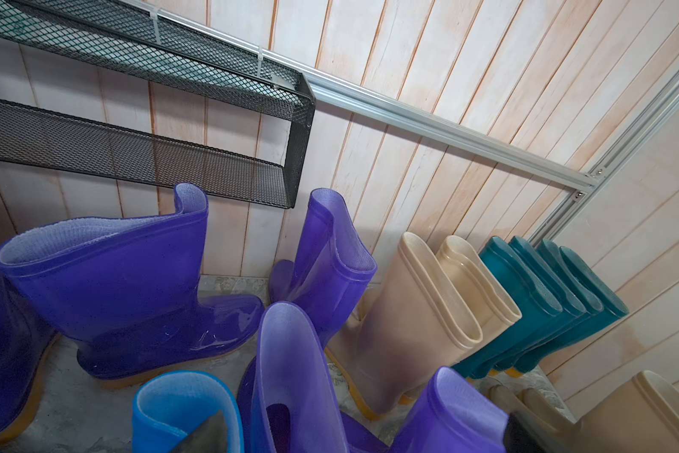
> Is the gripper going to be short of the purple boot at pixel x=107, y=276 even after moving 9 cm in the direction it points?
Yes
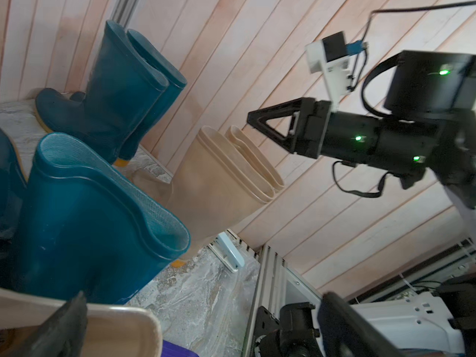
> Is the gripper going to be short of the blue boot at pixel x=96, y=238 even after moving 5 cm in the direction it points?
Yes
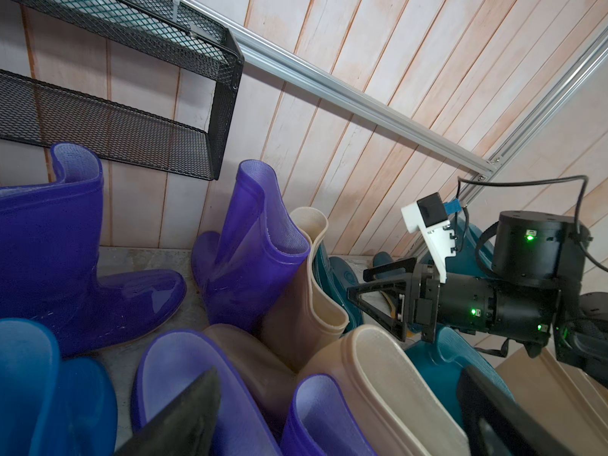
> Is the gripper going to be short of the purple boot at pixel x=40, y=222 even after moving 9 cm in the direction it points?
Yes
